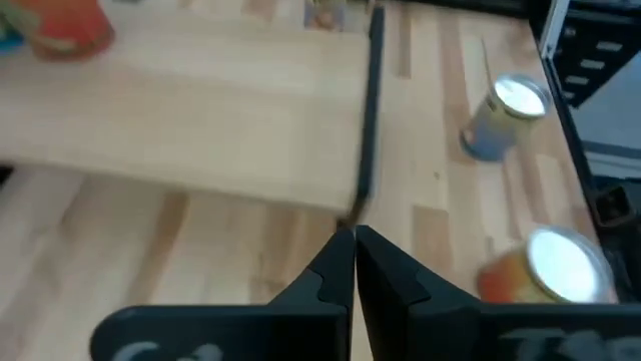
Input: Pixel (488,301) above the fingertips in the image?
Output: no
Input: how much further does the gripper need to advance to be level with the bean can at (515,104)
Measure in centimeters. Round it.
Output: 29
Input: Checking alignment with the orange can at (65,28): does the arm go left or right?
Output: left
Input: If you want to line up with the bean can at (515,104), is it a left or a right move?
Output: right
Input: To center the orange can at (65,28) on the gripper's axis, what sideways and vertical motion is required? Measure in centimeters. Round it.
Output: 22 left; 8 up
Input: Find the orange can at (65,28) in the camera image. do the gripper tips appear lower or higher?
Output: lower
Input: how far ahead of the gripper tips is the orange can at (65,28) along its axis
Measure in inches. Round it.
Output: 7
